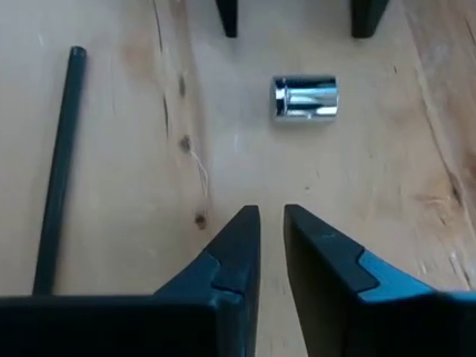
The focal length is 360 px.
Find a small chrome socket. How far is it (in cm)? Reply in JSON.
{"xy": [306, 99], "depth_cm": 12.2}
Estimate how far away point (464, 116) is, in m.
0.131
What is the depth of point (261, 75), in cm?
13.2
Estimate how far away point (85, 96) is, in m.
0.130
